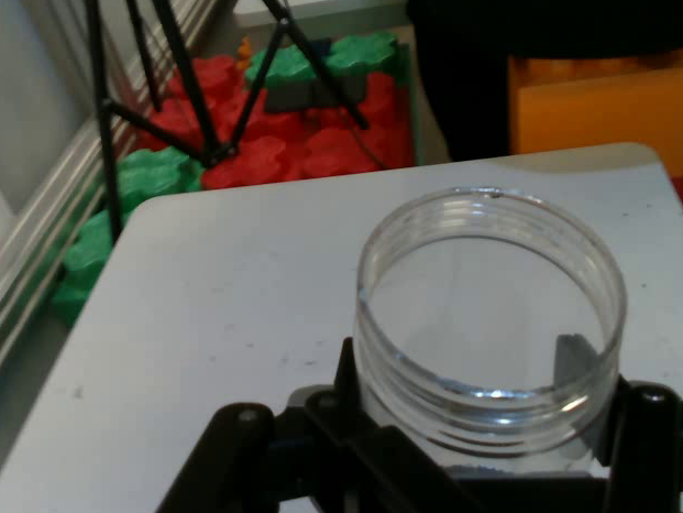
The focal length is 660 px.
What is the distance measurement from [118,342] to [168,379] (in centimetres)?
8.2

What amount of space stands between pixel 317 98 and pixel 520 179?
0.43m

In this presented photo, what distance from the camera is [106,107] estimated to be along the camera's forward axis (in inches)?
30.62

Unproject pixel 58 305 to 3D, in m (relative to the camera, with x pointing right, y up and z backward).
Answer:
(-0.366, -0.064, -0.868)

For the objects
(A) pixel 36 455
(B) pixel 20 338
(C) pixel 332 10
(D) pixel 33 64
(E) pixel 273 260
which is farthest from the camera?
(C) pixel 332 10

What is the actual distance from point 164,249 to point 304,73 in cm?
51.1

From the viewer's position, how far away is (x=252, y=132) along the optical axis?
3.335 feet

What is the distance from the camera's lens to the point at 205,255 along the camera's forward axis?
28.58 inches

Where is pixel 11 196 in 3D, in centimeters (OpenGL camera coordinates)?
(-44.7, 8.1, -90.7)

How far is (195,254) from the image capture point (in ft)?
2.40

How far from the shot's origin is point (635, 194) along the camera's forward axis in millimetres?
661

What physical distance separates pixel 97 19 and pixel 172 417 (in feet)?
1.47

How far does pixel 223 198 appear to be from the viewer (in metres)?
0.80

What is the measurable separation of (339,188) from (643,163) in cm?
32.4

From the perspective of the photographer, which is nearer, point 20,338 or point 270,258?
point 270,258

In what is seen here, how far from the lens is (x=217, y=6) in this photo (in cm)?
157.3

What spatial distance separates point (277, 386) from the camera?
0.57 metres

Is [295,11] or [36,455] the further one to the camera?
[295,11]

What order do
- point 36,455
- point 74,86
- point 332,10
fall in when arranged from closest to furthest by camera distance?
point 36,455, point 74,86, point 332,10

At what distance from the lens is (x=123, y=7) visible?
1.17 m

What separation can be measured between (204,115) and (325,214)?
29.3 centimetres

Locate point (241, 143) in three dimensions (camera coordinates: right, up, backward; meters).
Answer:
(-0.149, 0.169, -0.993)

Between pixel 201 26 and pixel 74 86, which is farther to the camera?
pixel 201 26
